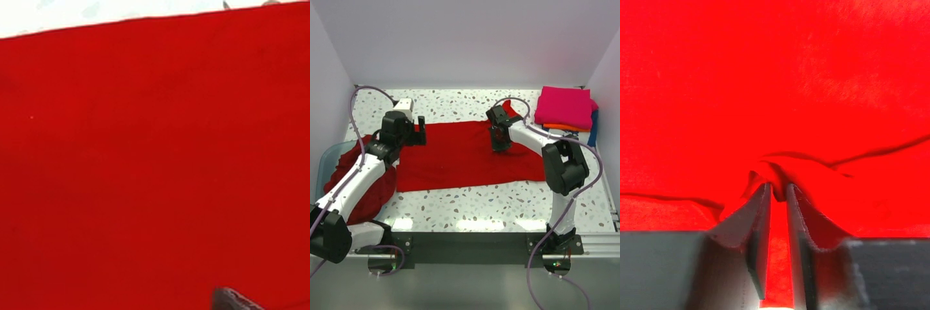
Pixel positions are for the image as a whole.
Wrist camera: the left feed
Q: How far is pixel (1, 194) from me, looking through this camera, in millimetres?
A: around 311 millimetres
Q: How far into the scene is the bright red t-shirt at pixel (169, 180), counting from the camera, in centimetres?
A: around 33.5 centimetres
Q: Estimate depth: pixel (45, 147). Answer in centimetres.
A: around 32.5 centimetres
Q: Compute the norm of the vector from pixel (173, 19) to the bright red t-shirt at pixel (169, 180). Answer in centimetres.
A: around 10.9 centimetres
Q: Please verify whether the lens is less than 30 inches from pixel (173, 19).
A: yes
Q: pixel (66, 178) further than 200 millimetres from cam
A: yes
